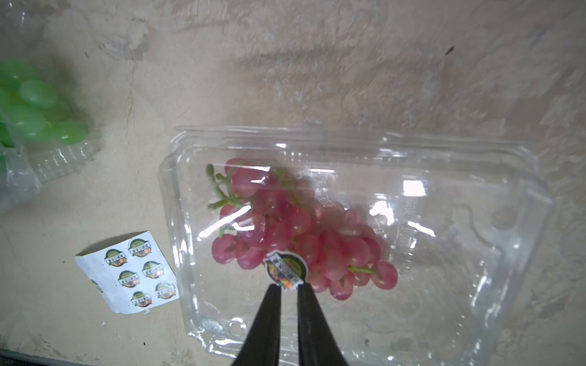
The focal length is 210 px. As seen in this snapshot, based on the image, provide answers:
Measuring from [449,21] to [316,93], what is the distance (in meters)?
0.084

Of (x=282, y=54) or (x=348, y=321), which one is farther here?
(x=348, y=321)

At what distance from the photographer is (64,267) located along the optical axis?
247 mm

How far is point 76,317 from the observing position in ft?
0.896

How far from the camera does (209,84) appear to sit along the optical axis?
15.4cm

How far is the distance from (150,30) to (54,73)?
0.328 feet

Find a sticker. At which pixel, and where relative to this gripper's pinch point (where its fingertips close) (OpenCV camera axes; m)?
[286, 270], offset (-0.002, -0.009, 0.008)

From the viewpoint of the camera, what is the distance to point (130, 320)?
257 mm

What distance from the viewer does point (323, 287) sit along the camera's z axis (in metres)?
0.146

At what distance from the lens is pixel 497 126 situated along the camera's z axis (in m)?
0.131

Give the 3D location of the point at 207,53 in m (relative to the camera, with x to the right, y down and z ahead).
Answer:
(-0.059, -0.086, 0.148)

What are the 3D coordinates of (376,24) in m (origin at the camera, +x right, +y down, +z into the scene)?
(0.054, -0.090, 0.127)

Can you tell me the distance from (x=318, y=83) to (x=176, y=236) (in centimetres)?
18.4

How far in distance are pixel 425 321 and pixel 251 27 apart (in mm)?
262

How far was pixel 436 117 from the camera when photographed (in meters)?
0.136

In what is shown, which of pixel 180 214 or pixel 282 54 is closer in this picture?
pixel 282 54

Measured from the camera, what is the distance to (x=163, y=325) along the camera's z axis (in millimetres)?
248
